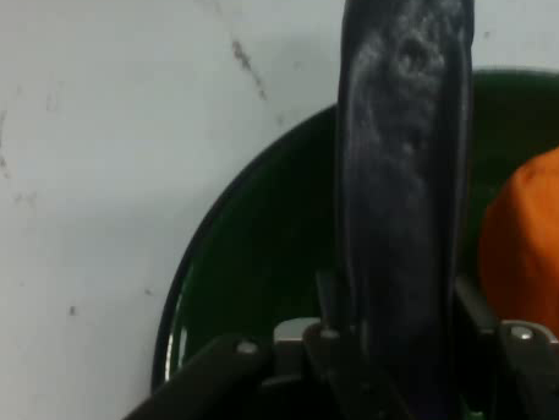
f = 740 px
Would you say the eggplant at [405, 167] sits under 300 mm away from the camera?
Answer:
Yes.
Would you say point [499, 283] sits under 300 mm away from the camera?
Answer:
Yes.
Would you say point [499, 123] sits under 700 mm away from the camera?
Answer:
Yes.
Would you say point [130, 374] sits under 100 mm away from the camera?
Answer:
No.
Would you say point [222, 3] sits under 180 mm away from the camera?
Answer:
No.
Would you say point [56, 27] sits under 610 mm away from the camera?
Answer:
Yes.
